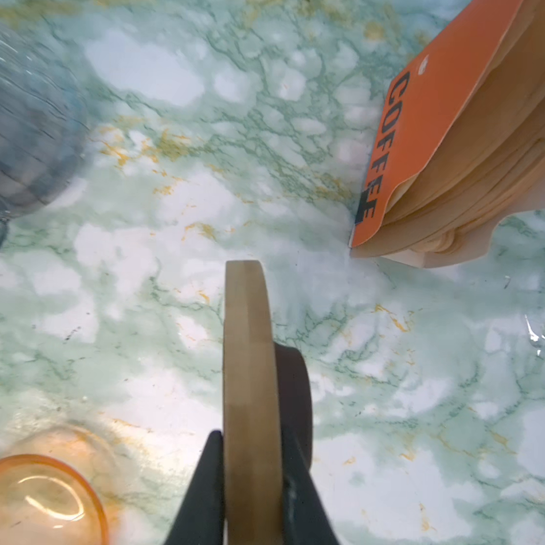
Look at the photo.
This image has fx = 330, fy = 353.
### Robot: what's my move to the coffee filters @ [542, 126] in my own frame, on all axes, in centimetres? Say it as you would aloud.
twelve centimetres right, then seven centimetres up, then eight centimetres forward

